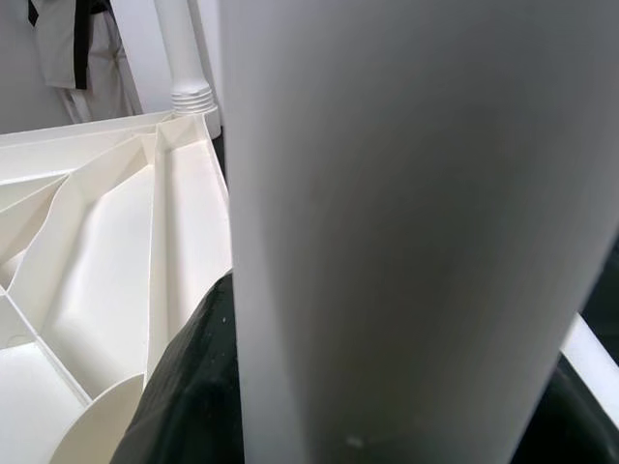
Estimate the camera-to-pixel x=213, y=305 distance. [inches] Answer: 2.8
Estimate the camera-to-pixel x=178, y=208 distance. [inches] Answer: 13.5
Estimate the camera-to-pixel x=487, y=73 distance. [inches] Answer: 1.7
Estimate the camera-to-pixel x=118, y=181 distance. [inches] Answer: 16.7
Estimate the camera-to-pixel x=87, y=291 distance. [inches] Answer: 10.7
